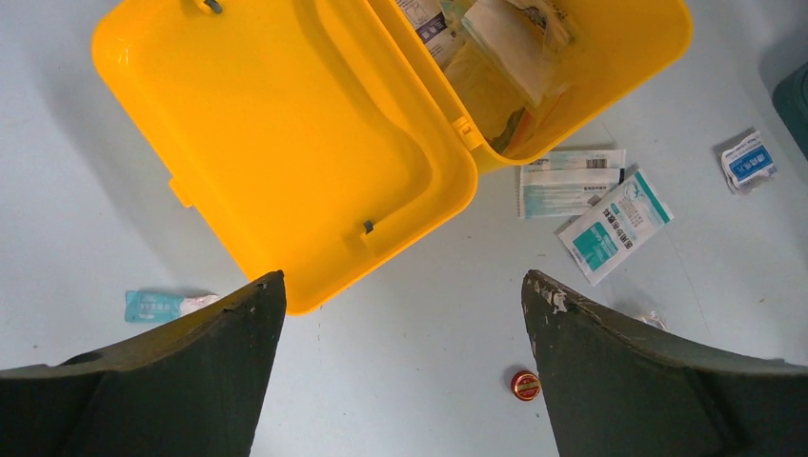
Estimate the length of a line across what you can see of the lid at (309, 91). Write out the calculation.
Physical size ≈ 16.2 cm
Opposite edges: (178, 195), (386, 31)
Size in pixels = √((386 - 178)² + (195 - 31)²) = 265 px
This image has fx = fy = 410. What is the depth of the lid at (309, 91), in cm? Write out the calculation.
Distance = focal length · physical size / size in pixels = 410 · 16.2 / 265 = 25.1 cm
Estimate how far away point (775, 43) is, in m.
0.40
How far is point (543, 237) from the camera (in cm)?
37.1
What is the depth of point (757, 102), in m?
0.40
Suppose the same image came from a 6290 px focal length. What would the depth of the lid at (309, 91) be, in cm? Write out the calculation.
Distance = focal length · physical size / size in pixels = 6290 · 16.2 / 265 = 384.5 cm
